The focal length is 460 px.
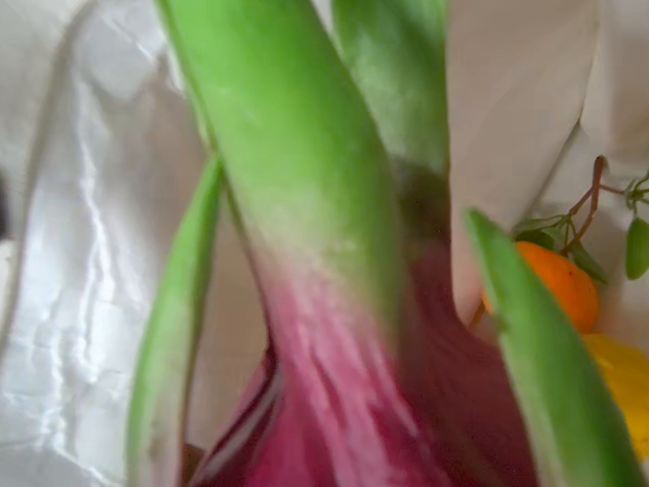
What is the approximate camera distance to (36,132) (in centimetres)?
11.6

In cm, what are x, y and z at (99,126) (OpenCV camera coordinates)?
(-4.9, -2.5, 12.1)

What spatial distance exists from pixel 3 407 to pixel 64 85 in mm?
71

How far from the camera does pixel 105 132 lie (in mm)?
122

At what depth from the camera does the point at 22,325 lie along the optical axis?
12.5 cm

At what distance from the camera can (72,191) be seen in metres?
0.121

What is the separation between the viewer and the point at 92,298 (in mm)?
127

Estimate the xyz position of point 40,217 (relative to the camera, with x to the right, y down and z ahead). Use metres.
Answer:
(-0.061, -0.005, 0.120)

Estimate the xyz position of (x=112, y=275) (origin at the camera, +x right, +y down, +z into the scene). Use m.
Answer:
(-0.050, 0.008, 0.127)

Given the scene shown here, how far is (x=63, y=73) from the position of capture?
4.58 inches

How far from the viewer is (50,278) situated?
0.409ft

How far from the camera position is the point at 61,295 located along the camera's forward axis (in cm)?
12.6

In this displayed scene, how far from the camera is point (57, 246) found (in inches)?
4.84

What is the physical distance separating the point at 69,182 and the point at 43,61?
0.024 metres
